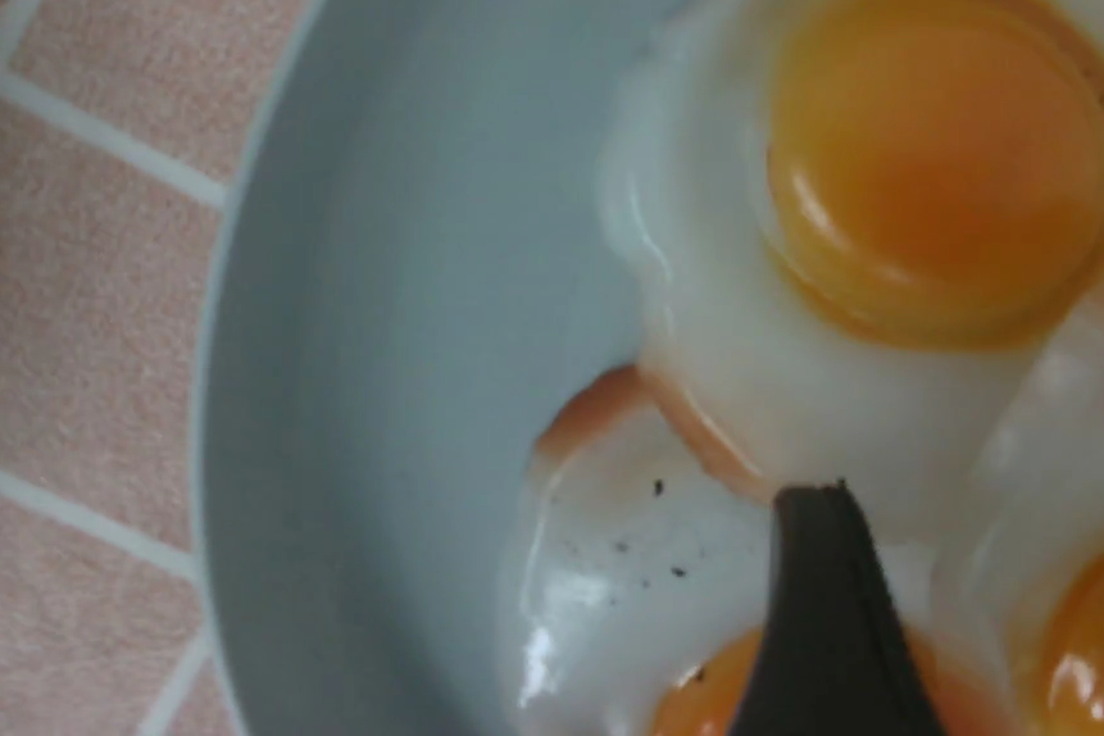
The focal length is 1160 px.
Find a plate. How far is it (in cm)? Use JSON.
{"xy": [423, 298], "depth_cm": 13.1}
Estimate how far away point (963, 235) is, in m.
0.12
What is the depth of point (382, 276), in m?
0.13
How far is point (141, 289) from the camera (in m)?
0.13
